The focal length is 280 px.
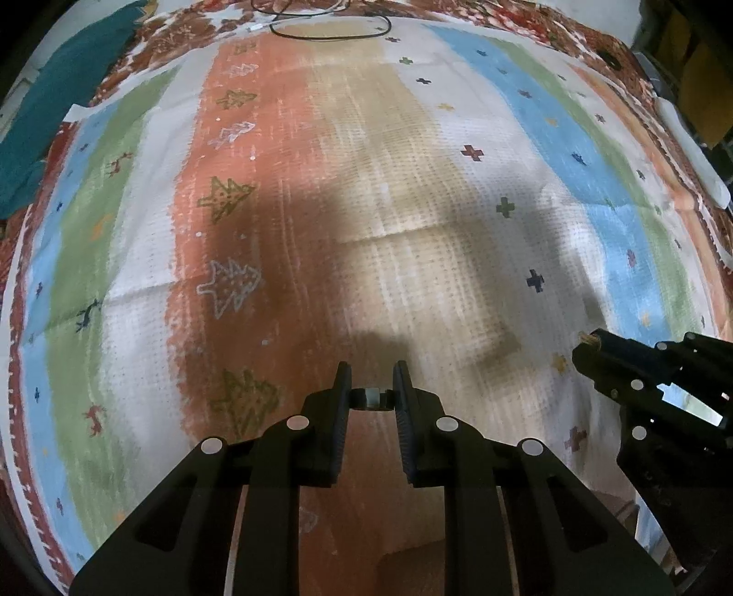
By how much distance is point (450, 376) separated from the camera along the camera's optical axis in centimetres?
14.6

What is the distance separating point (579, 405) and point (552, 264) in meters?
0.101

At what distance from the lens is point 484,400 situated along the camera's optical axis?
0.143 metres

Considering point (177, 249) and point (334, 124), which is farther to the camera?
point (334, 124)

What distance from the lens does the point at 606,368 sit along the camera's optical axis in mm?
101

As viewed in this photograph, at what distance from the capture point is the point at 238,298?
148 millimetres

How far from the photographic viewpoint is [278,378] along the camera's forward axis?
13.8 centimetres

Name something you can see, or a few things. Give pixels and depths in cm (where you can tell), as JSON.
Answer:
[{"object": "ring", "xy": [372, 398]}, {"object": "cable", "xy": [330, 38]}, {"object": "striped cloth", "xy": [366, 193], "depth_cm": 17.5}, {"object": "teal fabric", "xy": [55, 101]}]

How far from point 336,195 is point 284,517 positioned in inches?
6.80

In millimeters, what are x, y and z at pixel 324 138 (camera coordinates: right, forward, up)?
(-36, 187, 125)

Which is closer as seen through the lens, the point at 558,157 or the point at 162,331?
the point at 162,331

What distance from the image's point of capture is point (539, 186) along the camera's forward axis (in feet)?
0.615

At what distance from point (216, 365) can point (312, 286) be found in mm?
71

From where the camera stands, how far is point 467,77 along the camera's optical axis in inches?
9.14

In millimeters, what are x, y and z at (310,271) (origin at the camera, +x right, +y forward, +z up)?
(-34, 157, 18)

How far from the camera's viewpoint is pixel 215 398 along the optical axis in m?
0.130

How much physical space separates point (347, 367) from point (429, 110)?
22.5 centimetres

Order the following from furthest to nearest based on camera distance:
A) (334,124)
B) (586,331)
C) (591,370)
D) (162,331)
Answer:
1. (334,124)
2. (586,331)
3. (162,331)
4. (591,370)
